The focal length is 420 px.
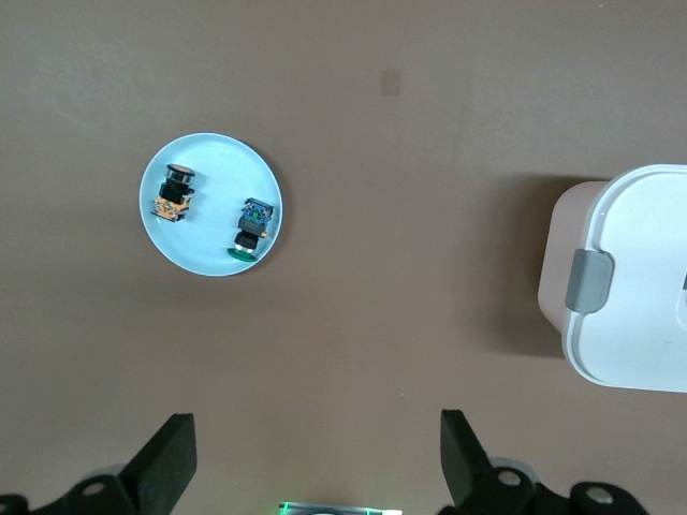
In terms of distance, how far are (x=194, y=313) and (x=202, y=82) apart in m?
0.308

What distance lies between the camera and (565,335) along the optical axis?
1.444 ft

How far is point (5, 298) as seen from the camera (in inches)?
22.99

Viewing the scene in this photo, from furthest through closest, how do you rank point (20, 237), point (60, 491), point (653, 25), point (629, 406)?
point (60, 491) > point (629, 406) > point (20, 237) > point (653, 25)

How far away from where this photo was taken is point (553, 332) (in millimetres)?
590

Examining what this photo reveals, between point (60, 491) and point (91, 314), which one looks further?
point (60, 491)

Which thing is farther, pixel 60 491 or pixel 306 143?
pixel 60 491

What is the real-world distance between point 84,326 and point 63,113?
0.292 m

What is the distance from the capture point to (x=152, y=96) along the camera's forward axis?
51.9 cm

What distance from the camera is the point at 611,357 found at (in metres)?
0.435

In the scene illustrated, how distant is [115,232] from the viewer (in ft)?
1.840

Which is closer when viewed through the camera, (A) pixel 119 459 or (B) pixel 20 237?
(B) pixel 20 237

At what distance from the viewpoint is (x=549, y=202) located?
0.546m

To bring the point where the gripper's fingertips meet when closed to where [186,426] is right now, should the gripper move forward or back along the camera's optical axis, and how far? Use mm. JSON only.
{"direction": "back", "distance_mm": 22}

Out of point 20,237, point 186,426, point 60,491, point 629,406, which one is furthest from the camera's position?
point 60,491

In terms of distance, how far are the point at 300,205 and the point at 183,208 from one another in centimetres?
15.0

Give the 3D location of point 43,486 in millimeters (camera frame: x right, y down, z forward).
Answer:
(-483, 358, 658)

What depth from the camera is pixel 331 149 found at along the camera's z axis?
53.3cm

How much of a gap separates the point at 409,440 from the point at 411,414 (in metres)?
0.045

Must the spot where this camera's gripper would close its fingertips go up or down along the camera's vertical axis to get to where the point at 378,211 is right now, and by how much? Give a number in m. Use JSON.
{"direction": "up", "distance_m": 0.129}

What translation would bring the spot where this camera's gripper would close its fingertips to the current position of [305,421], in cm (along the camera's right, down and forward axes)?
(-5.2, 17.8, 46.3)

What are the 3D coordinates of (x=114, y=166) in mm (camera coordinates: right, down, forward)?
(-304, -125, 540)

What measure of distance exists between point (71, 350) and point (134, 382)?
0.332ft

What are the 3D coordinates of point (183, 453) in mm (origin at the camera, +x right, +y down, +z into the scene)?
(-55, 64, 139)

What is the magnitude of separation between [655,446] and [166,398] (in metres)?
0.747

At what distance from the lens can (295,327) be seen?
1.940 feet

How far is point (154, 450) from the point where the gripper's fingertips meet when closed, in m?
0.063
